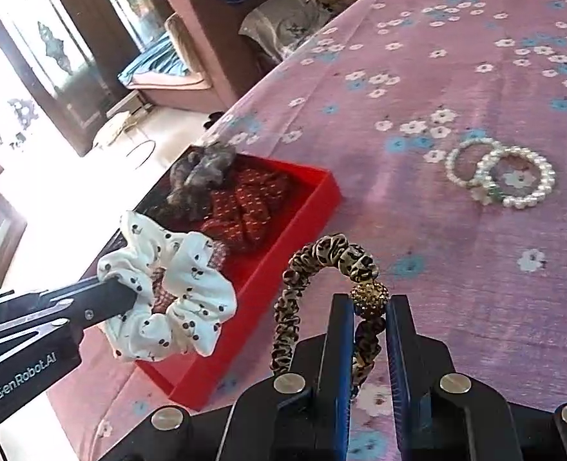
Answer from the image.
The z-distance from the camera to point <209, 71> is 1.99 metres.
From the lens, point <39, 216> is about 2.94 metres away.
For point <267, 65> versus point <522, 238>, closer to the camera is point <522, 238>.
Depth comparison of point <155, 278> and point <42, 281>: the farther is point <42, 281>.
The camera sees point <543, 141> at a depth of 0.30 metres.
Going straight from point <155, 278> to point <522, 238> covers 0.25 metres.
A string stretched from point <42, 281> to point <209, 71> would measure 1.68 metres.
